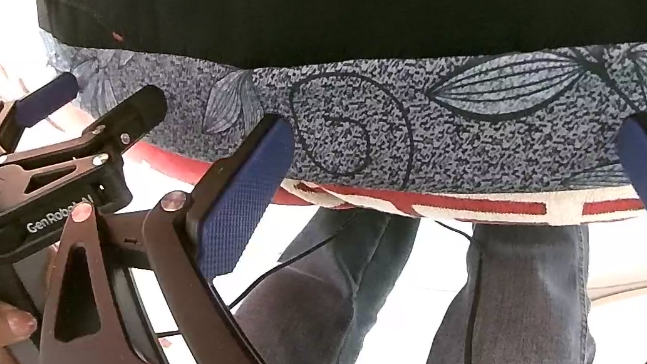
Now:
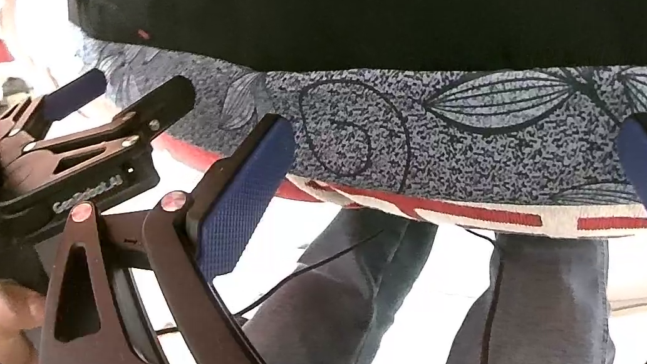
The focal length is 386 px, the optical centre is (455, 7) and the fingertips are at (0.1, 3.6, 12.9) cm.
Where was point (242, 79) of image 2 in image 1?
[226, 79]
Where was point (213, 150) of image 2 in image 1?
[197, 157]
